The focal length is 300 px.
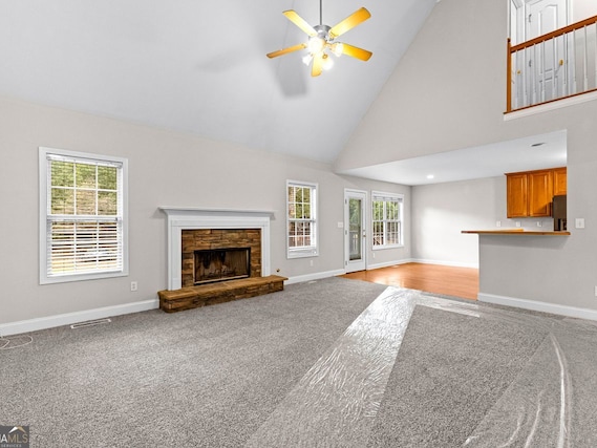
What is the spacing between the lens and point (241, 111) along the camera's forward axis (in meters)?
4.80

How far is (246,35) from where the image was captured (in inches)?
154

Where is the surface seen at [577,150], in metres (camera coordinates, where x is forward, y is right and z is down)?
(3.73, 3.49, -0.92)

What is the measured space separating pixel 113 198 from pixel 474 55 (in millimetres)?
5726

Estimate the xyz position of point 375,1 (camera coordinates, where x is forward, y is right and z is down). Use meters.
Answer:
(4.50, 1.15, -3.36)

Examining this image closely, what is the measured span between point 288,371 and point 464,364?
1.47 meters

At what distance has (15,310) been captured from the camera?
131 inches

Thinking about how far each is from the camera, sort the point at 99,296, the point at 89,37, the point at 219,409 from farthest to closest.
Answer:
the point at 99,296, the point at 89,37, the point at 219,409

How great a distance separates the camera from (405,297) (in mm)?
4756

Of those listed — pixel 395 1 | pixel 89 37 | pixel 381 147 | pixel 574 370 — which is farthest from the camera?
pixel 381 147

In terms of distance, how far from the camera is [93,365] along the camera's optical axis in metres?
2.55

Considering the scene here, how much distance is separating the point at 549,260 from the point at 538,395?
8.97 ft

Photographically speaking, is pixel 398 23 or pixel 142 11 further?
pixel 398 23

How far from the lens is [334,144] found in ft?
20.9

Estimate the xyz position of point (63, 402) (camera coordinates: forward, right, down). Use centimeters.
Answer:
(200, -157, 119)

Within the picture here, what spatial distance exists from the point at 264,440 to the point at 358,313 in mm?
2561

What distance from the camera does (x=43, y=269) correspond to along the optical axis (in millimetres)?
3491

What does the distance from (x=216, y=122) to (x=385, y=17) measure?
3.18 metres

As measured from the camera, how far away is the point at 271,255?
18.8 ft

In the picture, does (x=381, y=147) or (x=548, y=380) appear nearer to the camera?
(x=548, y=380)

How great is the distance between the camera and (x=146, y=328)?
137 inches

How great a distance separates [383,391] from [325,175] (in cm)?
518

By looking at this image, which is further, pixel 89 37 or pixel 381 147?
pixel 381 147
